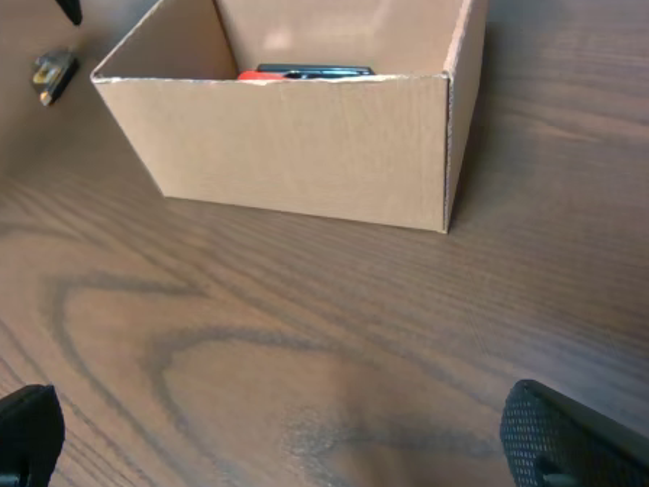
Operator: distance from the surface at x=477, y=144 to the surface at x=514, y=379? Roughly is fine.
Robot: About 15 centimeters apart.
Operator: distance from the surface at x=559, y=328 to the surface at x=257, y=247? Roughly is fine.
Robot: About 16 centimeters apart.
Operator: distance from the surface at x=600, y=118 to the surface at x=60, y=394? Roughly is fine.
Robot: About 35 centimeters apart.
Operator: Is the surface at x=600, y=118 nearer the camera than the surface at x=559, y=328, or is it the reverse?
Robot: Looks like the surface at x=559, y=328.
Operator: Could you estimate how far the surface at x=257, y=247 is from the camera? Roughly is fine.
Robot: Estimated at 28 centimeters.
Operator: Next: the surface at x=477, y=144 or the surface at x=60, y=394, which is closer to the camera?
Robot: I'd say the surface at x=60, y=394.
